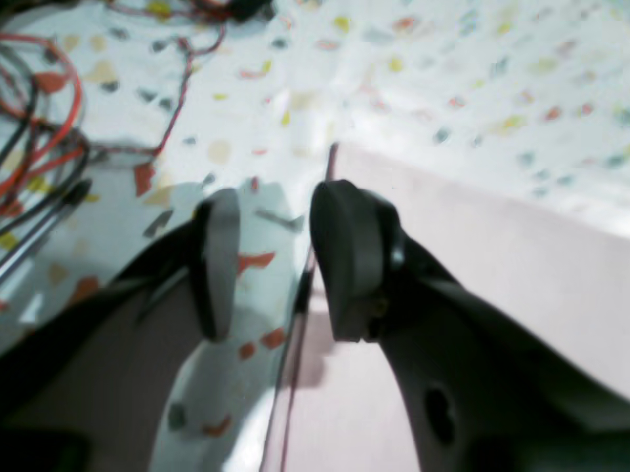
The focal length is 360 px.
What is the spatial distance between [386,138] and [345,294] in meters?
0.126

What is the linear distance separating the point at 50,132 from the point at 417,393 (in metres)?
0.178

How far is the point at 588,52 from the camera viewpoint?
24.1cm

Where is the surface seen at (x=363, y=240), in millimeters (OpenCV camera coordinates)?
(11, 1, 85)

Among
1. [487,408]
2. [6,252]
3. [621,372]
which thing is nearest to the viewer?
[487,408]

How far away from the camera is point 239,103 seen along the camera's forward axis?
178 millimetres

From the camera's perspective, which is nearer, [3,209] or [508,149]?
[3,209]

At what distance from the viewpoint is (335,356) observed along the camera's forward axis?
15.5 centimetres

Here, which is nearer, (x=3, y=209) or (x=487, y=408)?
(x=487, y=408)

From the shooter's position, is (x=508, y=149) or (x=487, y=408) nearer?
(x=487, y=408)

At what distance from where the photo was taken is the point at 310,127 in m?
0.183

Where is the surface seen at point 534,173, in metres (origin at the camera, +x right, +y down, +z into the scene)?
(0.121, -0.035, 0.204)

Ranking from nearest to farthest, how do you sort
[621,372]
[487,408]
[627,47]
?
1. [487,408]
2. [621,372]
3. [627,47]

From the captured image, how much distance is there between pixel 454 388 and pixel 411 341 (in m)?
0.016

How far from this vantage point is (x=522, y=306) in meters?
0.180

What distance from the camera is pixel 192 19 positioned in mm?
186

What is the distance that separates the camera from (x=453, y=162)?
0.196 meters

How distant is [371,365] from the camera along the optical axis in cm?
15.7

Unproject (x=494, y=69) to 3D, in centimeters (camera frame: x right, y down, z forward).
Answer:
(10.7, -10.0, 22.0)

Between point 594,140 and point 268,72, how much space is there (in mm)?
196

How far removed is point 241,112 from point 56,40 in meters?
0.094

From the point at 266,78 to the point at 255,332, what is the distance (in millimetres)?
129

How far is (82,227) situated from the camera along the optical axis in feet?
0.479
